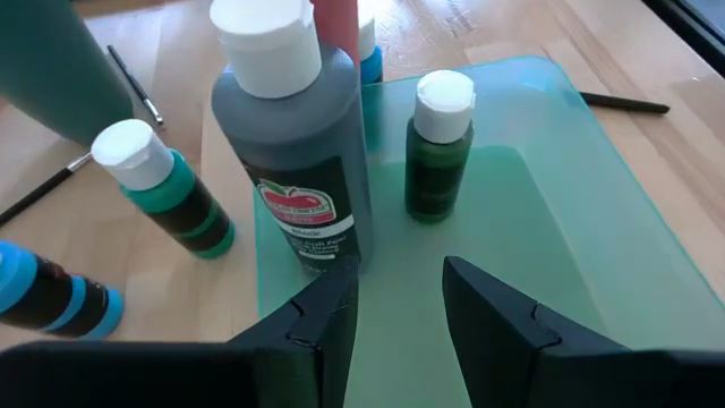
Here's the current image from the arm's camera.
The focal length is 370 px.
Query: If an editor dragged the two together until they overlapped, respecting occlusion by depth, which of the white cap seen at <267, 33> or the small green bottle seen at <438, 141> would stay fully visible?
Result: the white cap
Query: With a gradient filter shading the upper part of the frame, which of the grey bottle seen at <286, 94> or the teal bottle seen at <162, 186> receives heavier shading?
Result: the grey bottle
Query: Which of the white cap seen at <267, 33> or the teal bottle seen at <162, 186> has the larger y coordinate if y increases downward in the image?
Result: the teal bottle
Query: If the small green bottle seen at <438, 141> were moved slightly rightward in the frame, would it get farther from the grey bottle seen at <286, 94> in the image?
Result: yes
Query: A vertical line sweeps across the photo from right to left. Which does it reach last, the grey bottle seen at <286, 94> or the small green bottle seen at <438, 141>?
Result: the grey bottle
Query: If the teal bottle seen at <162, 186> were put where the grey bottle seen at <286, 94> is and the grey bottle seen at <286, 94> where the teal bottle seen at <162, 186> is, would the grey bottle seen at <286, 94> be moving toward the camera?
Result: no
